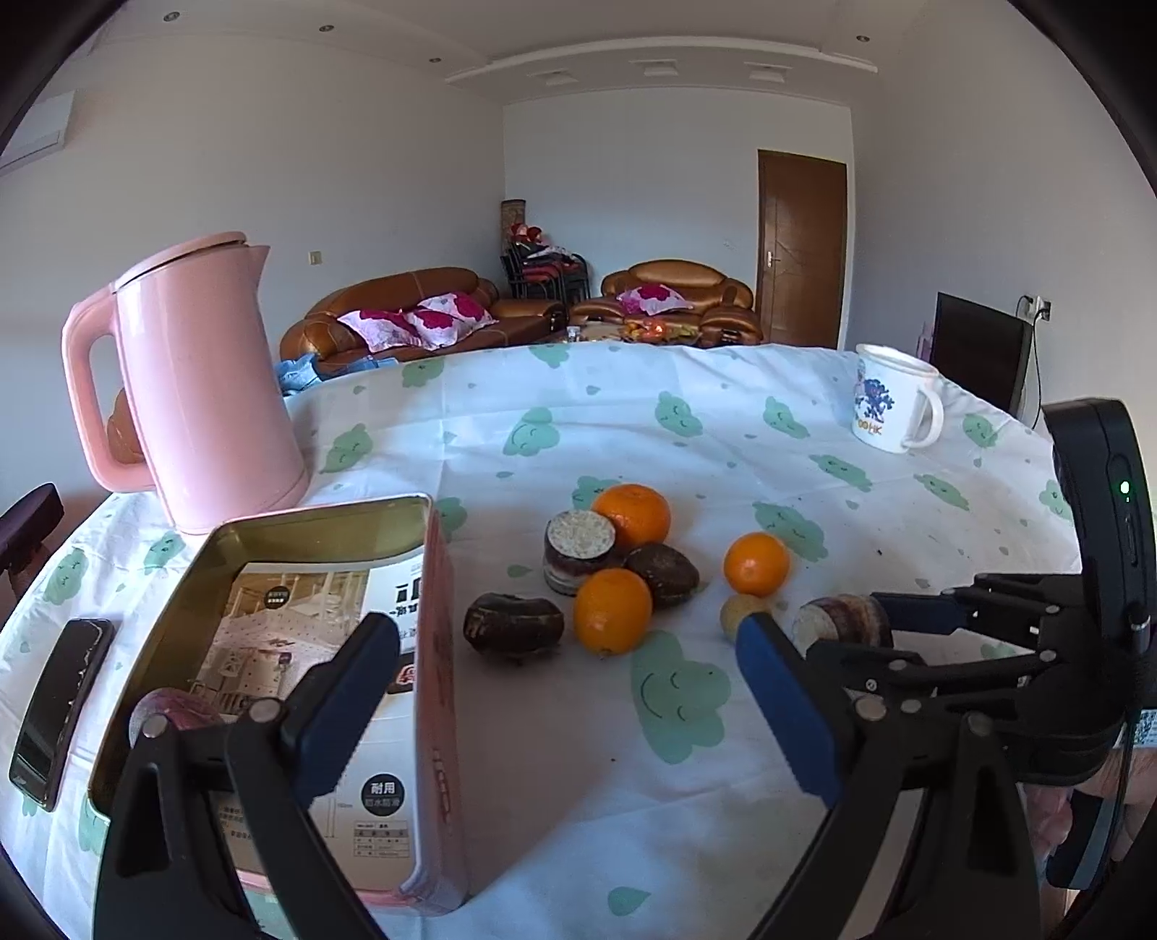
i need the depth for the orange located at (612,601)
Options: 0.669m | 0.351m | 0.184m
0.184m
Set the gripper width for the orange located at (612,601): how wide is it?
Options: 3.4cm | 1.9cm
3.4cm
